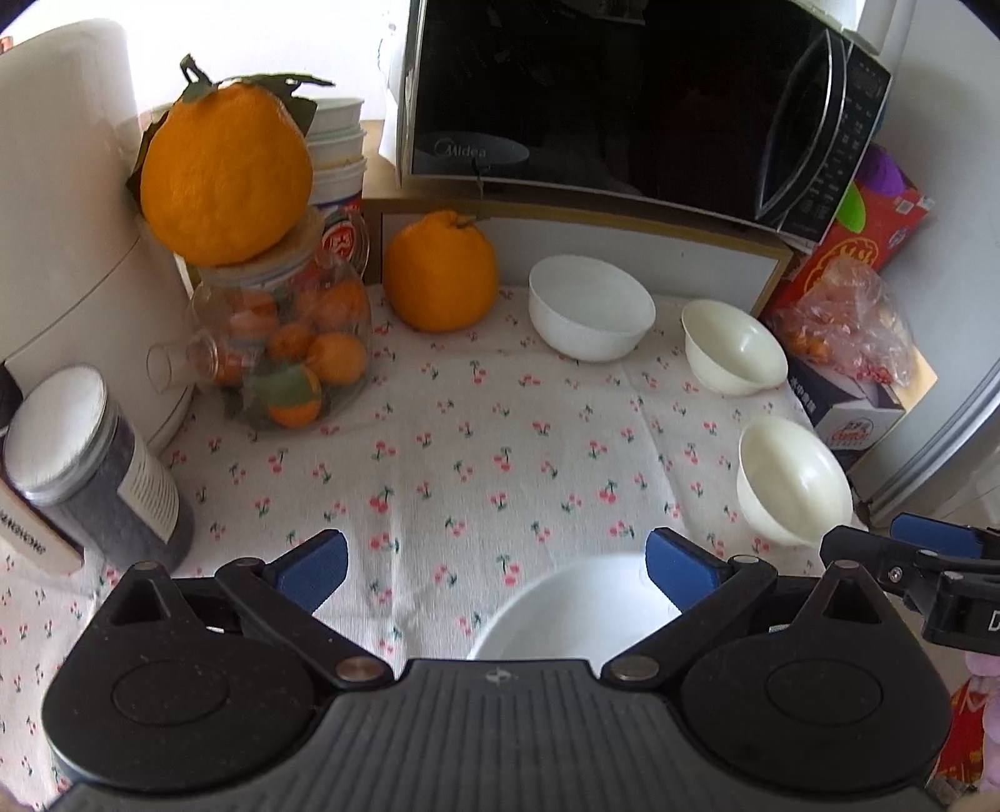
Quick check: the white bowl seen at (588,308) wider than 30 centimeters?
No
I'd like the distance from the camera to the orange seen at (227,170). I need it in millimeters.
157
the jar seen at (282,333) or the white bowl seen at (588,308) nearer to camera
jar
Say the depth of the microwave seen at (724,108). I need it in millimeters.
291
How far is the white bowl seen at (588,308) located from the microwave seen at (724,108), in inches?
9.0
